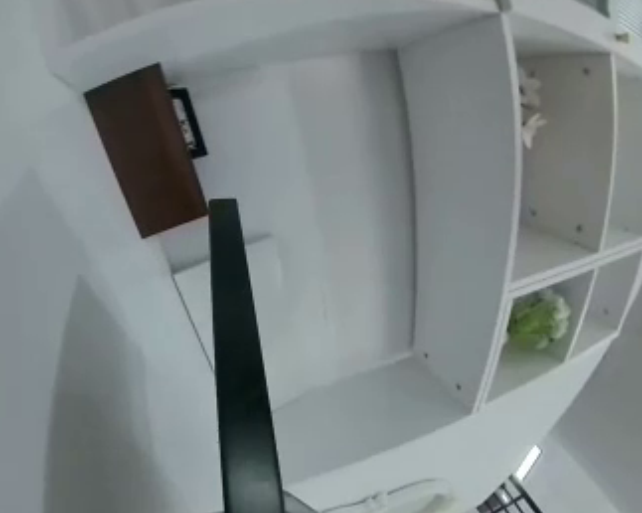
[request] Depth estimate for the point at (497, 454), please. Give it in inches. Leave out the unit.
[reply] 50.0
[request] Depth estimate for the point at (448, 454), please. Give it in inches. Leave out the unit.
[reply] 41.8
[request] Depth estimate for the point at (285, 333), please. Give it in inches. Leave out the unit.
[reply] 24.3
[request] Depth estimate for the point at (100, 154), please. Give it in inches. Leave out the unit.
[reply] 11.7
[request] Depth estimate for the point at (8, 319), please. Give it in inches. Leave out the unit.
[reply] 3.3
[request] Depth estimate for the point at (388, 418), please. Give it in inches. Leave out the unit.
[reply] 23.4
